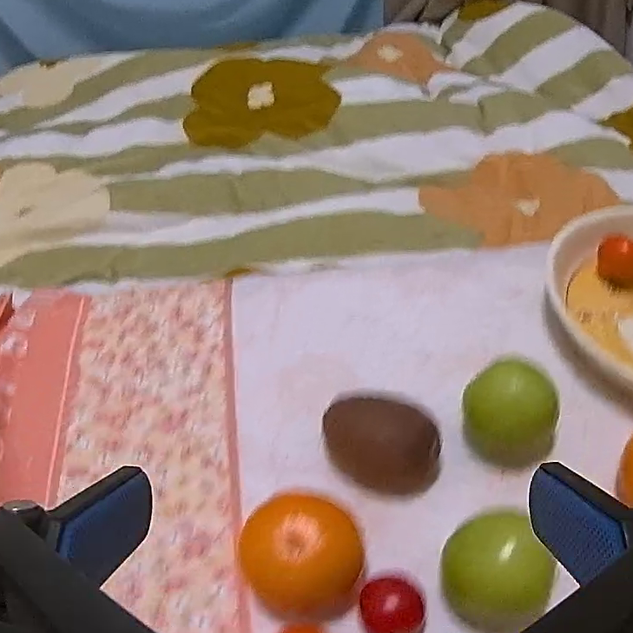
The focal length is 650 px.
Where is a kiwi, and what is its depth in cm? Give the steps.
Pixel: (380, 443)
Edge pixels: (323, 442), (441, 446)
Span in pixels = sqrt((441 - 323)^2 + (446 - 442)^2) = 118 px
Real span ≈ 6.2 cm
Depth = focal length * real span / span in pixels = 650 * 6.2 / 118 = 34.2 cm
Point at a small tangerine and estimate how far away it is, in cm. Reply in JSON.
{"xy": [623, 260], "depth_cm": 42.7}
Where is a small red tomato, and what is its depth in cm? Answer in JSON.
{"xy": [392, 608], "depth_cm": 27.0}
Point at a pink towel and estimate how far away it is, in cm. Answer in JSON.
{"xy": [405, 324], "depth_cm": 43.2}
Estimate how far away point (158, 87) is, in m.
1.06
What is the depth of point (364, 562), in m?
0.29
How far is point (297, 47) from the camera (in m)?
1.28
